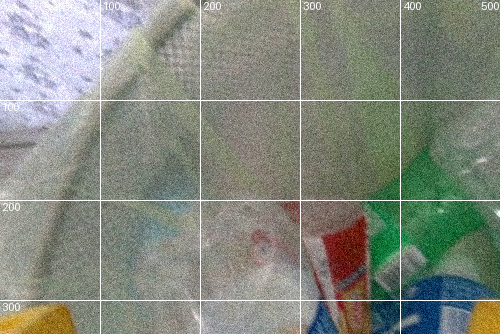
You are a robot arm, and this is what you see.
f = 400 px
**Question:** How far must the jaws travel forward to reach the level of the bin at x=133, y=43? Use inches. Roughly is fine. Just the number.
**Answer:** 3

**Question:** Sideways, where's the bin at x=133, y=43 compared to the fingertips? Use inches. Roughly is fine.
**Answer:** 2 left

